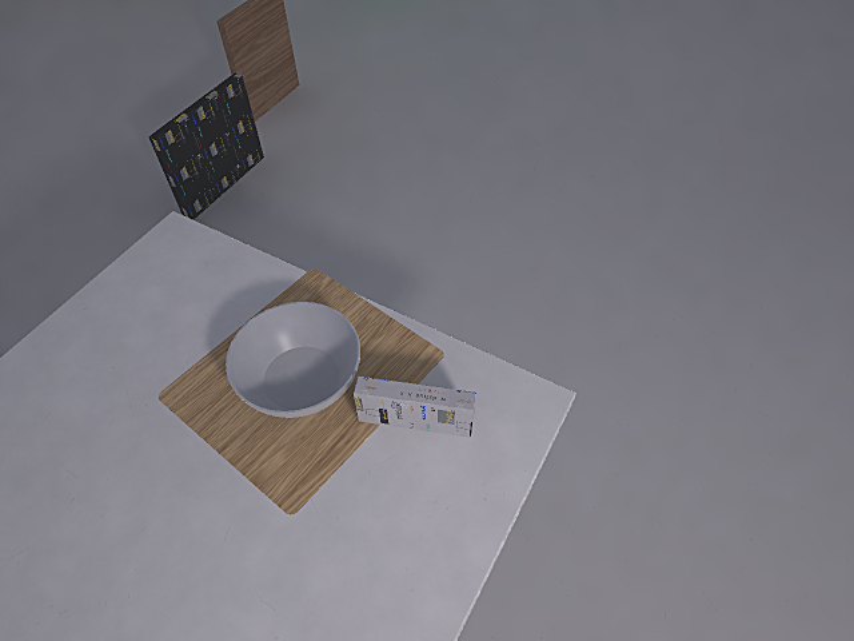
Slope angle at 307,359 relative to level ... 0°
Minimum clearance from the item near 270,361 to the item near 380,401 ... 1 centimetre
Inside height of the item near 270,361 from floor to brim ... 6 centimetres
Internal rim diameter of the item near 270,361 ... 19 centimetres
